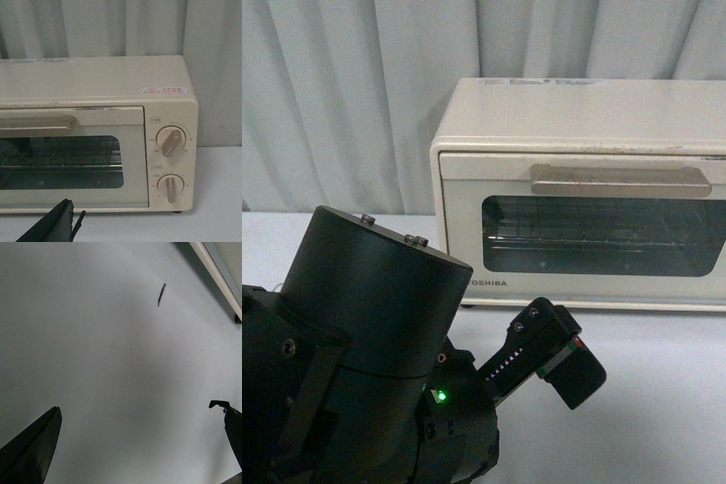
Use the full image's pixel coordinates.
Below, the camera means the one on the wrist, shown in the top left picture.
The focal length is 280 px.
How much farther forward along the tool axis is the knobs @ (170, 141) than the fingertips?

213 mm

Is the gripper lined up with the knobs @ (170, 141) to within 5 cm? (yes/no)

No

